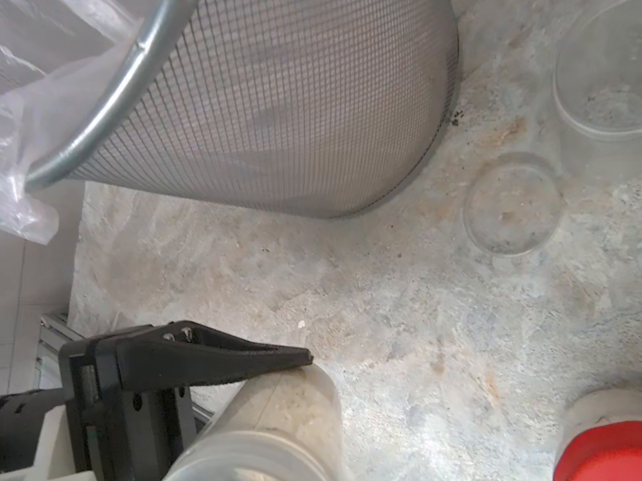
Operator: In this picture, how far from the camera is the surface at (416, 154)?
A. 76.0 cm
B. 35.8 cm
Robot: B
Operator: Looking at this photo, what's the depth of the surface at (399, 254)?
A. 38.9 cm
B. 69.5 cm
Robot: A
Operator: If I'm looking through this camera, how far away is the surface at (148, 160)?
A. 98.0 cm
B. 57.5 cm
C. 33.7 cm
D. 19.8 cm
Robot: D
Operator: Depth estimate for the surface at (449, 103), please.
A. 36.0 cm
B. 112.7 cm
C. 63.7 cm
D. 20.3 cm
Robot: A
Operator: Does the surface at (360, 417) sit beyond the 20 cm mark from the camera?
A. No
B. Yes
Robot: B
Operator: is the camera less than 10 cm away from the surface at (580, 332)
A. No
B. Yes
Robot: A
